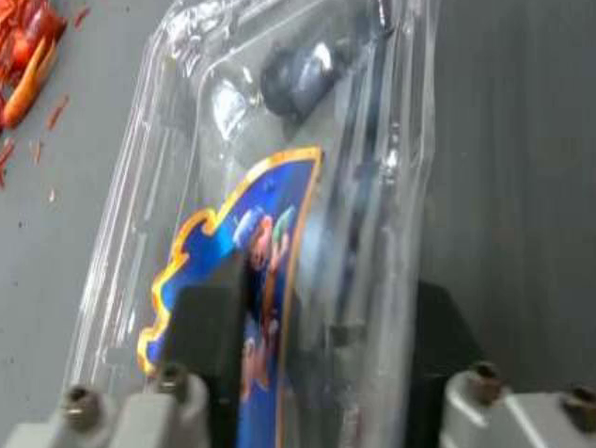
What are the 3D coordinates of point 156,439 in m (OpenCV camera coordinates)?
(-0.021, 0.024, 0.064)

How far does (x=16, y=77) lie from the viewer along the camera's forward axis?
30.4 cm

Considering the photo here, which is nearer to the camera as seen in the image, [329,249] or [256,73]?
[329,249]

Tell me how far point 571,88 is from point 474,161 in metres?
0.027

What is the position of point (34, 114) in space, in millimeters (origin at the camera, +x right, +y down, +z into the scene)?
(-172, -54, 290)

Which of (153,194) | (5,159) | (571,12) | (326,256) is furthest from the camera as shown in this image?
(5,159)

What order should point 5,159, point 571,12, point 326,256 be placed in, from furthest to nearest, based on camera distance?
point 5,159 > point 571,12 > point 326,256

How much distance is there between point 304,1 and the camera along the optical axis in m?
0.148

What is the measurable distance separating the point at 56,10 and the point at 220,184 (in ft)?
0.827

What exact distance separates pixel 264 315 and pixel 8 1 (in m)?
0.300

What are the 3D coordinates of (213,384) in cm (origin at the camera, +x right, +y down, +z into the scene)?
(-1.6, 2.2, 8.2)

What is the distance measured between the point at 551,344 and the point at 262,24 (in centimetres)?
11.1

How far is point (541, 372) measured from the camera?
0.105 m

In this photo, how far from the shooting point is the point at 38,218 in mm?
244

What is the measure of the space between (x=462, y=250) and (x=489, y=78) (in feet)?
0.135

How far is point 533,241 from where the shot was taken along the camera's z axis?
0.380ft

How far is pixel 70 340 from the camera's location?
19.4 cm

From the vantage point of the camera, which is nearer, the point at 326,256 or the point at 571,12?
the point at 326,256

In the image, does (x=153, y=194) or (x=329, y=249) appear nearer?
(x=329, y=249)

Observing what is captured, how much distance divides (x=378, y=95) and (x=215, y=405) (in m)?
0.074

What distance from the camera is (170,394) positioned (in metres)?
0.078

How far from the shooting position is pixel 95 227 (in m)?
0.213

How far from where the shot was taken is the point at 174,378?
0.080m
